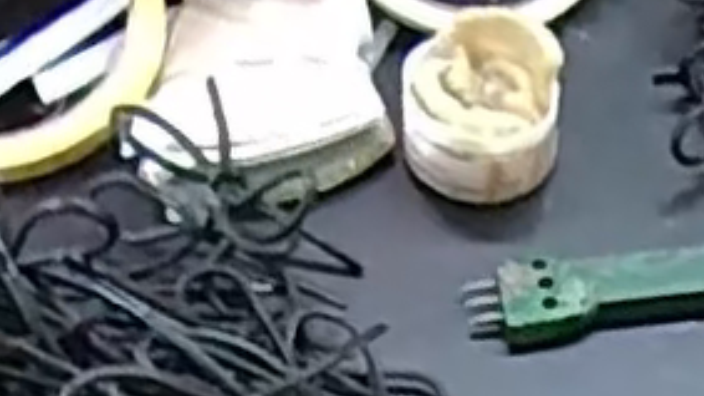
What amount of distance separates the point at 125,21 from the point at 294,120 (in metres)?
0.064

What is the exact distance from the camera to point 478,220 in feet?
1.424

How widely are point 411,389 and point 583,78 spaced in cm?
13.8

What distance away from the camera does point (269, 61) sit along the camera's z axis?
44.9 cm

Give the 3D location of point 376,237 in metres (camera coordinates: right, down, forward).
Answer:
(0.007, 0.011, 0.423)

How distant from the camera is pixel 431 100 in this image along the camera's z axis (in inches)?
16.69

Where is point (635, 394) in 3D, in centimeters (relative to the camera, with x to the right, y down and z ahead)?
(7.2, 5.0, 38.3)

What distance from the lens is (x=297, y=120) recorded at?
0.433 meters

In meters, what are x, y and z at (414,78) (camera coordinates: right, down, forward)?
(0.018, -0.034, 0.431)

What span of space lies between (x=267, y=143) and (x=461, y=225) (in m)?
0.059

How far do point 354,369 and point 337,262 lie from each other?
46 millimetres

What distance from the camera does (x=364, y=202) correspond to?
43.0 cm

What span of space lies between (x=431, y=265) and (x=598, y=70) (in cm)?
9.7

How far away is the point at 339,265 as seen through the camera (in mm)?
415

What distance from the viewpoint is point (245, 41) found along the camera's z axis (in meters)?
0.458

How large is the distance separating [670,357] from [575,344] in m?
0.025

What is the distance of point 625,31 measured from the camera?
484mm

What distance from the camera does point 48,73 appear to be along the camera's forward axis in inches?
17.85
